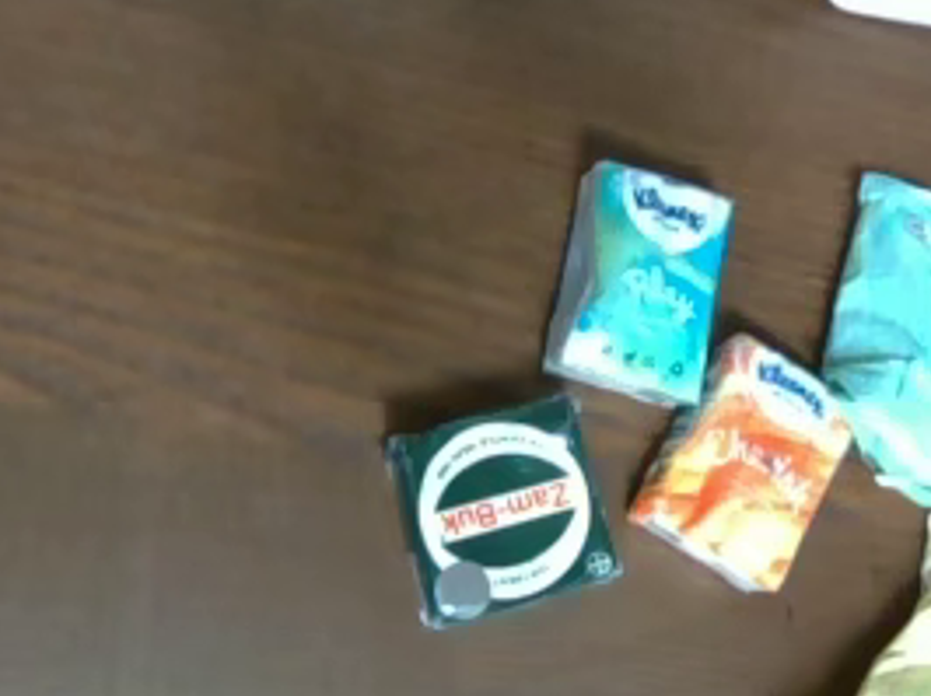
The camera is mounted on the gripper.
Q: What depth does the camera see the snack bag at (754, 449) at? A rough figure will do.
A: Roughly 377 mm.
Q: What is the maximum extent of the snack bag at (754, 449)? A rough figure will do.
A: Approximately 74 mm.
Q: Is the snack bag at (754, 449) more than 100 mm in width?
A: nope
